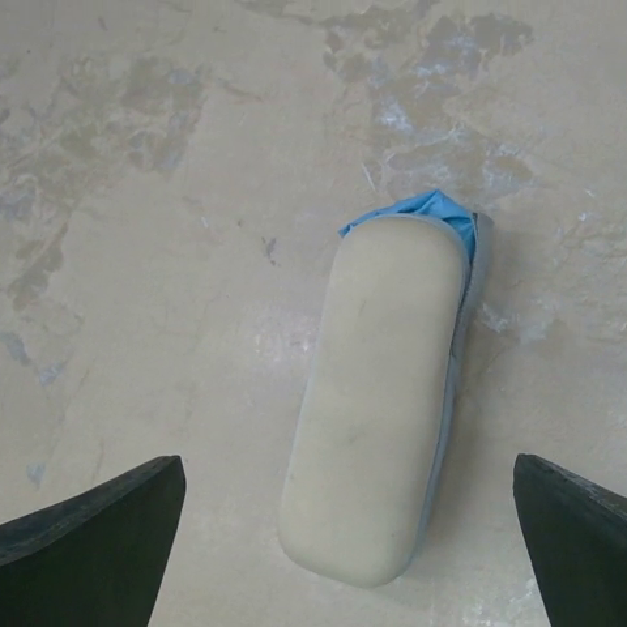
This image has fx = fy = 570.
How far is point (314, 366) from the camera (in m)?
0.283
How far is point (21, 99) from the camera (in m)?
0.447
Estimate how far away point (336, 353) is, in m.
0.274
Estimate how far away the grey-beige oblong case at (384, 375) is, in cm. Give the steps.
Real size ~ 19.9 cm
Endpoints: (339, 580), (426, 192)
Apparent size = sqrt((426 - 339)**2 + (580 - 192)**2) = 398 px
Depth = focal length * real size / apparent size = 570 * 19.9 / 398 = 28.5 cm
